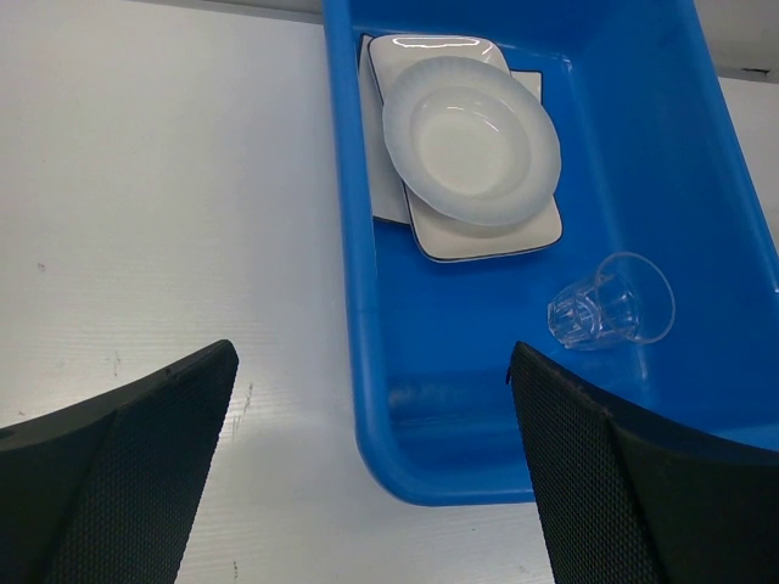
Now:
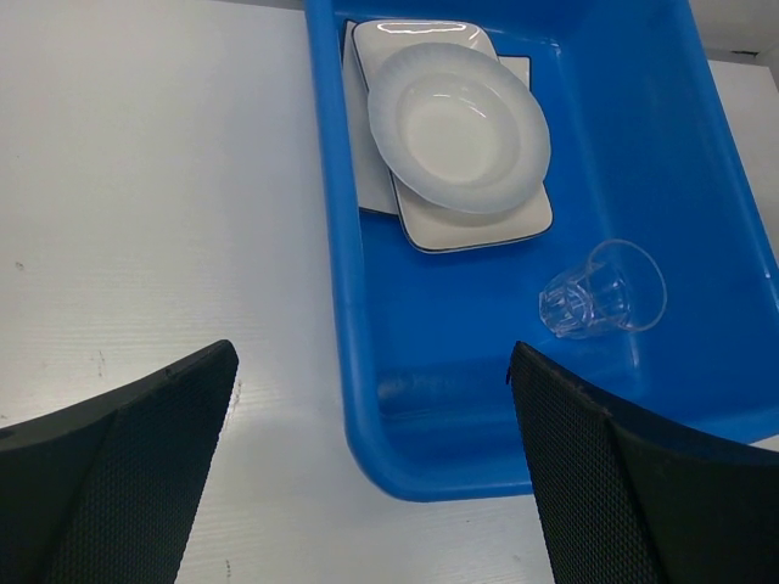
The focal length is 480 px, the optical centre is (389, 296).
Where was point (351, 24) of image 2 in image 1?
[367, 38]
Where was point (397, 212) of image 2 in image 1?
[409, 221]
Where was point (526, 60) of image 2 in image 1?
[538, 75]
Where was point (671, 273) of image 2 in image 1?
[680, 286]
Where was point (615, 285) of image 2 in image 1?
[624, 297]
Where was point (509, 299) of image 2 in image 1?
[518, 310]
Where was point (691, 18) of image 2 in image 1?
[702, 37]
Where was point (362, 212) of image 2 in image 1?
[375, 221]
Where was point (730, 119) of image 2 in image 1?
[741, 136]
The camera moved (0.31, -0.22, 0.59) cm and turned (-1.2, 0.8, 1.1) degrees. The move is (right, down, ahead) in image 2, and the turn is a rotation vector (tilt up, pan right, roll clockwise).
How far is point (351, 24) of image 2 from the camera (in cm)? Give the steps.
Match in image 1: (367, 38)
Lens distortion: small
With the camera's turn undone = (367, 38) rotated by (1.2, -0.8, -1.1) degrees = (355, 25)
Parallax in x = 355 - 351 = 4 px, too small to triangulate
Depth ~ 47.8 cm
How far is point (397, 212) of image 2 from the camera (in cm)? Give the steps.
Match in image 1: (409, 221)
Lens distortion: small
With the camera's turn undone = (409, 221) rotated by (1.2, -0.8, -1.1) degrees = (401, 210)
Parallax in x = 401 - 397 = 4 px, too small to triangulate
Depth ~ 44.2 cm
